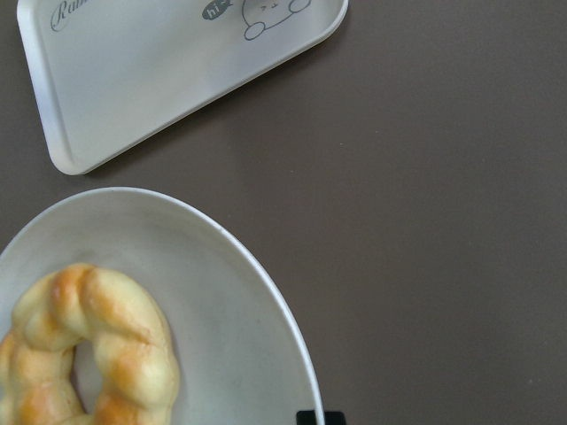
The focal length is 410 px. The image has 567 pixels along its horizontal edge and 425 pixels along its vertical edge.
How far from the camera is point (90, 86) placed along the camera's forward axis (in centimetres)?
39.3

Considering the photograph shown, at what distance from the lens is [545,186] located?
25.5 centimetres

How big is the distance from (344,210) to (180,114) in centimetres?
16.3

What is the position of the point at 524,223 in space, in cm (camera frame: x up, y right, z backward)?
(-0.8, 15.1, -25.7)

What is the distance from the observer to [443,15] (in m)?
0.283

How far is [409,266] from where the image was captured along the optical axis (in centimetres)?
28.0

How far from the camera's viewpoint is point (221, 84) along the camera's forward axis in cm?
34.1

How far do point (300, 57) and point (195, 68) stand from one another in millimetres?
95

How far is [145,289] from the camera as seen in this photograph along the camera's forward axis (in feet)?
0.671

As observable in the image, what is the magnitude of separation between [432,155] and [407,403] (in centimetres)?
16.8

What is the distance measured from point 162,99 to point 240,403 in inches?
10.61

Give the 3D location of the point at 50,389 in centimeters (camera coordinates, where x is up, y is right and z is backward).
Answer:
(-8.8, -11.6, -20.2)

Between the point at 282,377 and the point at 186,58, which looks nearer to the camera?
the point at 282,377

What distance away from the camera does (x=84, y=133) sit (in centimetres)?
39.1

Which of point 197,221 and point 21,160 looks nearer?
point 197,221

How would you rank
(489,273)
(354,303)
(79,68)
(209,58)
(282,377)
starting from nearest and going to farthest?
1. (282,377)
2. (489,273)
3. (354,303)
4. (209,58)
5. (79,68)

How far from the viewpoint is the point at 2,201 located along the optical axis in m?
0.430

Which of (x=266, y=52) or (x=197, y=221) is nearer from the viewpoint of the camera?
(x=197, y=221)

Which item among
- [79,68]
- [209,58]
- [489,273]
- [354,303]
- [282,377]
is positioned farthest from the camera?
[79,68]

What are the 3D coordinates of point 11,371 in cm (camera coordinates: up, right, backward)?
(-8.0, -13.6, -20.2)

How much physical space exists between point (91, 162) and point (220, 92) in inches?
5.68

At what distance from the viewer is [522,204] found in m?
0.258

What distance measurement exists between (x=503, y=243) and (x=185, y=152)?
252 millimetres
